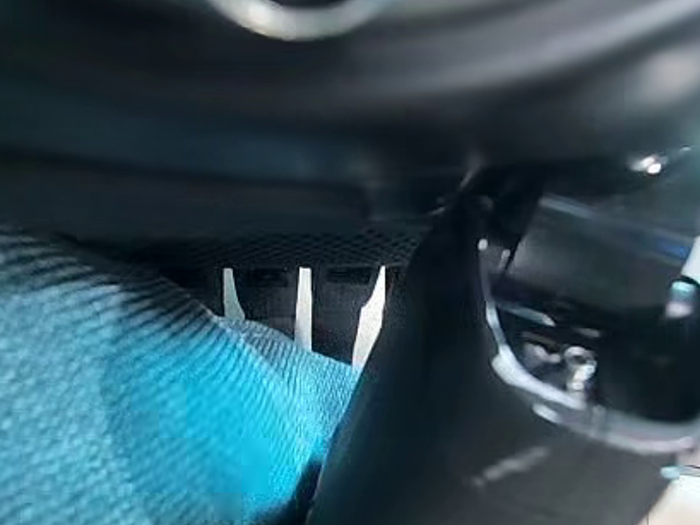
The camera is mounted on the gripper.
Prompt: How far from the camera would you say the surface at 622,163 is?
Response: I'd estimate 6.7 cm.

Prompt: Give the depth of the surface at 377,79 relative to the camera.
Response: Estimated at 5.8 cm.

Prompt: how far away is the surface at 671,257 from the surface at 545,110
Response: Straight line: 2.5 cm.

